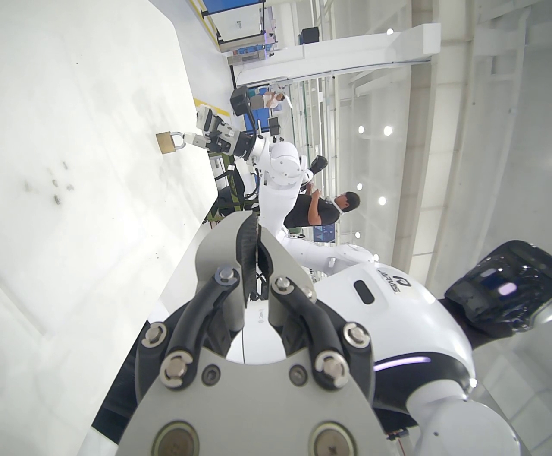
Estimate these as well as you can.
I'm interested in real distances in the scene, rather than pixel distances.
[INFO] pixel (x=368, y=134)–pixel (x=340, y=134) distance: 81 centimeters.
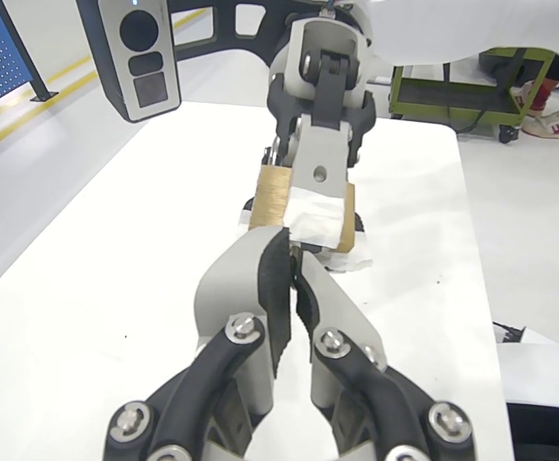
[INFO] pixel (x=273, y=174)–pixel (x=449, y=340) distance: 29 centimeters.
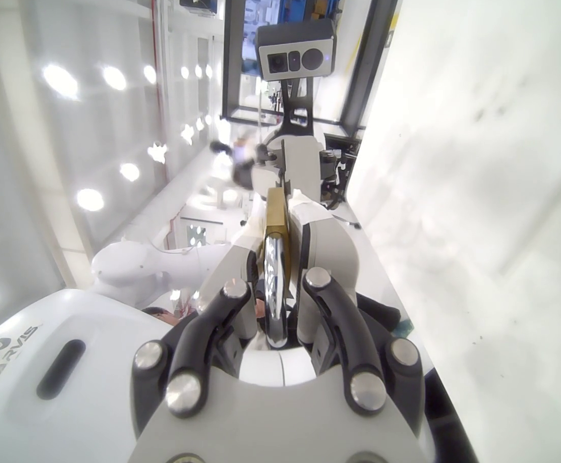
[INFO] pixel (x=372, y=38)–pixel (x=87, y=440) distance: 156 centimeters.
